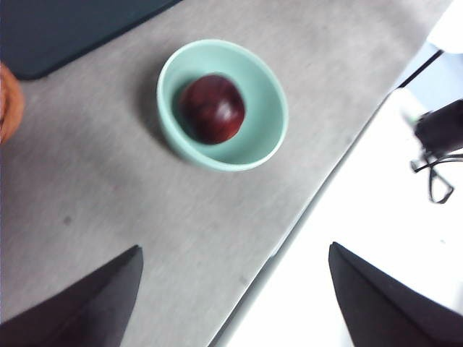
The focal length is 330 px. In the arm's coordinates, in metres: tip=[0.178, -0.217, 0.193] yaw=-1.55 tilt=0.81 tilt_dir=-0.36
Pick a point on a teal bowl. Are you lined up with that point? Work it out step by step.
Teal bowl: pixel (259, 137)
Going straight down, the gripper lands at: (163, 282)
Error right in the picture ≈ 0.079 m
Error up in the picture ≈ 0.134 m
Picture right, in the arm's axes = (cos(yaw), sin(yaw)) = (cos(-1.55), sin(-1.55)) = (0.021, -1.000)
Picture up, in the arm's axes = (-sin(yaw), cos(yaw)) = (1.000, 0.021)
Move = error right × picture right + error up × picture up = 0.079 × (0.021, -1.000) + 0.134 × (1.000, 0.021) = (0.136, -0.076) m
Goal = tip + move = (0.178, -0.217) + (0.136, -0.076) = (0.314, -0.293) m
Distance to move = √(0.136² + (-0.076)²) = 0.156 m
Lined up (within 0.02 m)? 0.156 ≥ 0.02, so no
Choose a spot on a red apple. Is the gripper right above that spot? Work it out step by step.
Red apple: pixel (211, 101)
Going straight down, the gripper lands at: (163, 282)
Error right in the picture ≈ 0.020 m
Error up in the picture ≈ 0.142 m
Picture right, in the arm's axes = (cos(yaw), sin(yaw)) = (cos(-1.55), sin(-1.55)) = (0.021, -1.000)
Picture up, in the arm's axes = (-sin(yaw), cos(yaw)) = (1.000, 0.021)
Move = error right × picture right + error up × picture up = 0.020 × (0.021, -1.000) + 0.142 × (1.000, 0.021) = (0.142, -0.017) m
Goal = tip + move = (0.178, -0.217) + (0.142, -0.017) = (0.320, -0.234) m
Distance to move = √(0.142² + (-0.017)²) = 0.143 m
Lined up (within 0.02 m)? 0.143 ≥ 0.02, so no
